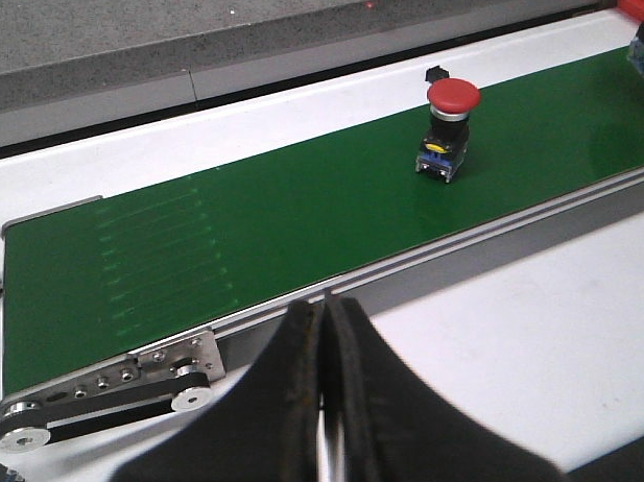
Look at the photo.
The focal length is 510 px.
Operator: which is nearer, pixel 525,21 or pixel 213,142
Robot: Pixel 213,142.
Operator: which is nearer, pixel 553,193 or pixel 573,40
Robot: Pixel 553,193.
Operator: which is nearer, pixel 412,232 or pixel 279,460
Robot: Pixel 279,460.
